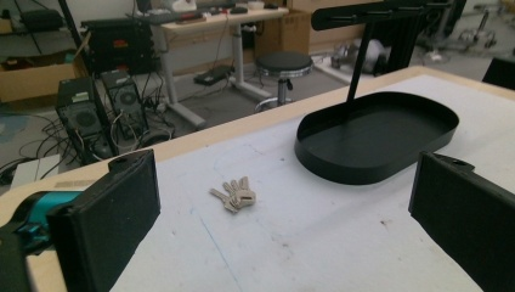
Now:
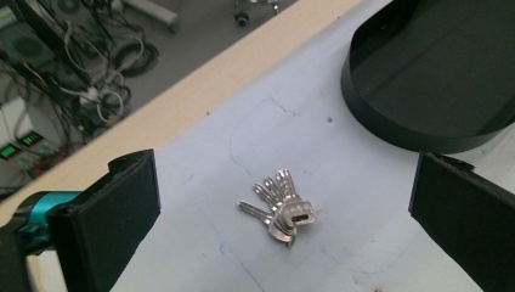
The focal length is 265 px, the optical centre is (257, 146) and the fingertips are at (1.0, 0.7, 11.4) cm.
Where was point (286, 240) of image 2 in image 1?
[234, 210]
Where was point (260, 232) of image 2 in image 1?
[219, 206]
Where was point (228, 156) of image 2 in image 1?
[212, 167]
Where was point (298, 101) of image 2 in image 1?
[265, 148]
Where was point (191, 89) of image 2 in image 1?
[200, 136]
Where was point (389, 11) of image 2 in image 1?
[332, 112]
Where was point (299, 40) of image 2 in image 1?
[278, 123]
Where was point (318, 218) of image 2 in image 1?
[259, 204]
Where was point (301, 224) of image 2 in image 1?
[246, 202]
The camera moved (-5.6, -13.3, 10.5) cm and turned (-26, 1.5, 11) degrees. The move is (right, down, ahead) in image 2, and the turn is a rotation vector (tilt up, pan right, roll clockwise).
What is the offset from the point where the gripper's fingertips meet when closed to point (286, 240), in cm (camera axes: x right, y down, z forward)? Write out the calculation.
Same point in image 1: (234, 210)
Lens distortion: small
Without the rotation = (234, 210) rotated by (26, -1.5, -11) degrees = (228, 92)
Shift in y = 92 - 240 = -148 px
Pixels from centre = 92 - 146 = -54 px
Depth = (focal length * move down - pixels from centre * move ahead) / shift = (265 * (-13.3) - (-54) * 10.5) / (-148) = (-3524.5 - (-567)) / (-148) = -2957.5 / (-148) = 20.0 cm
Right of the camera = (x - centre x) * depth / focal length = (286 - 257) * 20.0 / 265 = 2.2 cm
Down from the camera = (y - centre y) * depth / focal length = (240 - 146) * 20.0 / 265 = 7.1 cm
Offset = (right, down, depth) - fingertips = (2.2, 7.1, 20.0) - (1.0, 0.7, 11.4) = (1.2, 6.4, 8.6) cm
Between the fingers? no
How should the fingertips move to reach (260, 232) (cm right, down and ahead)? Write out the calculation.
Same point in image 1: (219, 206)
Lens distortion: small
Without the rotation = (219, 206) rotated by (26, -1.5, -11) degrees = (212, 91)
Shift in y = 91 - 232 = -141 px
Pixels from centre = 91 - 146 = -55 px
Depth = (focal length * move down - pixels from centre * move ahead) / shift = (265 * (-13.3) - (-55) * 10.5) / (-141) = (-3524.5 - (-577.5)) / (-141) = -2947 / (-141) = 20.9 cm
Right of the camera = (x - centre x) * depth / focal length = (260 - 257) * 20.9 / 265 = 0.2 cm
Down from the camera = (y - centre y) * depth / focal length = (232 - 146) * 20.9 / 265 = 6.8 cm
Offset = (right, down, depth) - fingertips = (0.2, 6.8, 20.9) - (1.0, 0.7, 11.4) = (-0.8, 6.1, 9.5) cm
Between the fingers? no
